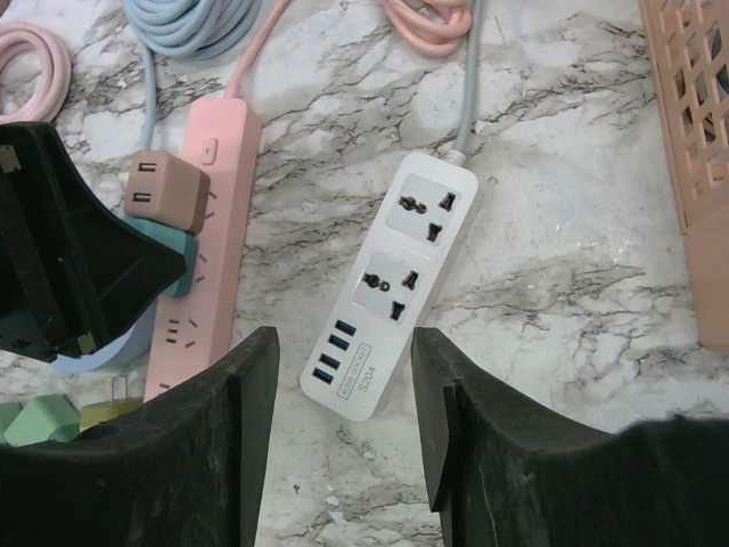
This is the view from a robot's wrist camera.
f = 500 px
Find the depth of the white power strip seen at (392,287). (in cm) The white power strip seen at (392,287) sits about 28.5cm away.
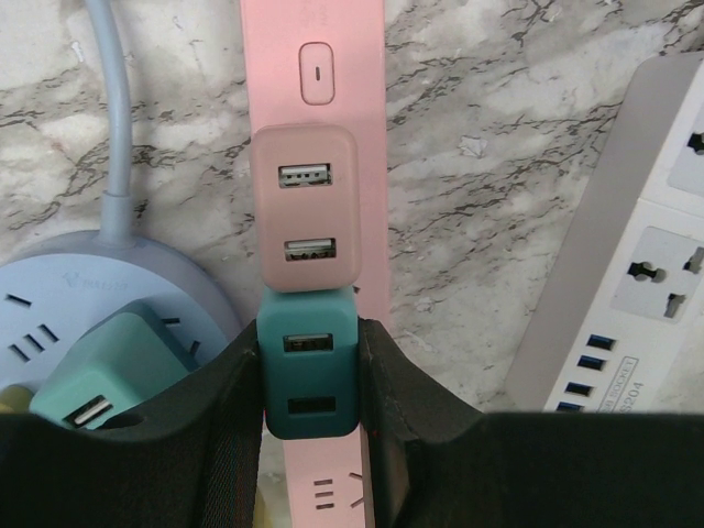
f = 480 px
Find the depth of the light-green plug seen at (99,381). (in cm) The light-green plug seen at (99,381) sits about 11.8cm away.
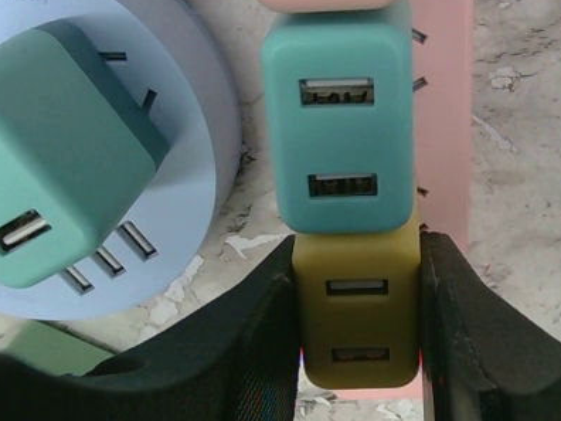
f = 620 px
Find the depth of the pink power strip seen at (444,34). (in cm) The pink power strip seen at (444,34) sits about 13.8cm away.
